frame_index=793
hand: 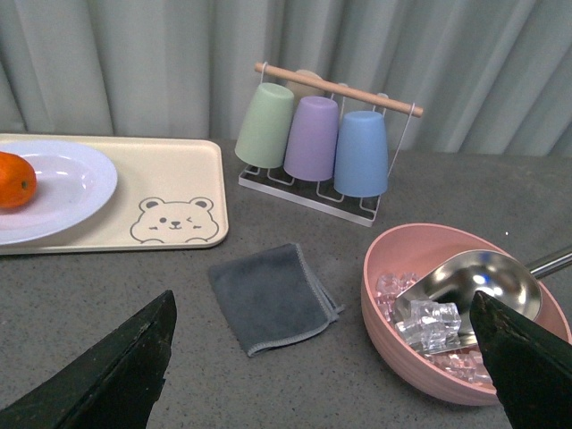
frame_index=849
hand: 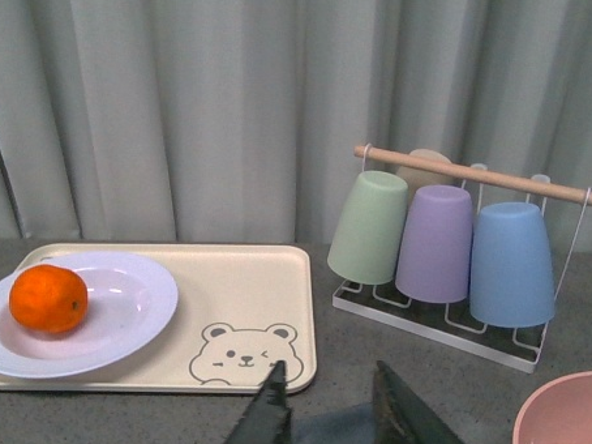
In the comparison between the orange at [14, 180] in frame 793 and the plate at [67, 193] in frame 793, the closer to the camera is the orange.
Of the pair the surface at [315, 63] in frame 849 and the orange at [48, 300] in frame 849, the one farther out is the surface at [315, 63] in frame 849.
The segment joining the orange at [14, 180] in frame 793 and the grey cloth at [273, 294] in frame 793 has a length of 0.355m.
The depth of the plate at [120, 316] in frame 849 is 0.594m.
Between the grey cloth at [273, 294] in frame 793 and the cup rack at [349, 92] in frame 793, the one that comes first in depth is the grey cloth.
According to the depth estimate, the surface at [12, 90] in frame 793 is 0.597m from the camera.
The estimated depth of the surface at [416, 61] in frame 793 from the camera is 0.690m.
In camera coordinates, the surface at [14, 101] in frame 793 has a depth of 0.603m.
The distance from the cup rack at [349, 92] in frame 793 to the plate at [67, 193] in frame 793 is 0.436m.
